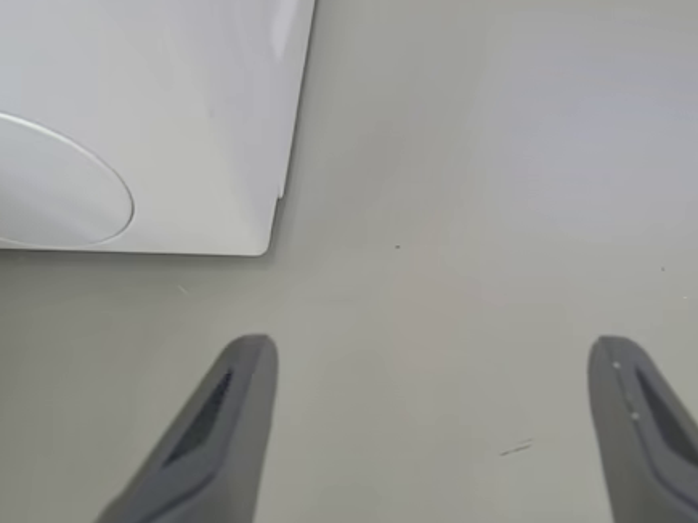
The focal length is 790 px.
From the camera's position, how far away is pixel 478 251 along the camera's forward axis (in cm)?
39.2

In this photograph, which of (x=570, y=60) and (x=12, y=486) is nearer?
(x=12, y=486)

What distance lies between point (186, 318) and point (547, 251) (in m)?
0.181

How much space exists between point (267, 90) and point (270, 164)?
0.113ft

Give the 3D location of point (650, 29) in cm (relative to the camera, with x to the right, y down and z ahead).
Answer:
(18.7, -14.3, 46.6)

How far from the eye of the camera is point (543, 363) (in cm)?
35.7

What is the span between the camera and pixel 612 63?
45.3 cm

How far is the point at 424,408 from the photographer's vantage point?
0.351 meters

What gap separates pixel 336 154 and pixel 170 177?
4.85 inches

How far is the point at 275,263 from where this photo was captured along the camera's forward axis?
15.65 inches

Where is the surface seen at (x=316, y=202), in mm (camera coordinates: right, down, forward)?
(-16, -31, 416)

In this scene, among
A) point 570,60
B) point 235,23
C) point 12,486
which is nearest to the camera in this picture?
point 235,23

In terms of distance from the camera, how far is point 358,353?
36.8 centimetres

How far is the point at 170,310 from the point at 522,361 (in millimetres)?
170

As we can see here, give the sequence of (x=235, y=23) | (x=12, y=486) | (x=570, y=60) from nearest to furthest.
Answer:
(x=235, y=23), (x=12, y=486), (x=570, y=60)

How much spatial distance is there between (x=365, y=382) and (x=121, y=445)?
11.1 cm

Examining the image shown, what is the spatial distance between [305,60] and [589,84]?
0.554ft

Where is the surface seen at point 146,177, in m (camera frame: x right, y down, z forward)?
(-0.083, -0.035, 0.332)

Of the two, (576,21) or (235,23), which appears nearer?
(235,23)

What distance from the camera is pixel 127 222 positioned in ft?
1.182

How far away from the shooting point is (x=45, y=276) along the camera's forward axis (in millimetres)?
406

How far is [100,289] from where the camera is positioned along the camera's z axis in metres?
0.400

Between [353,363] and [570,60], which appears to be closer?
[353,363]
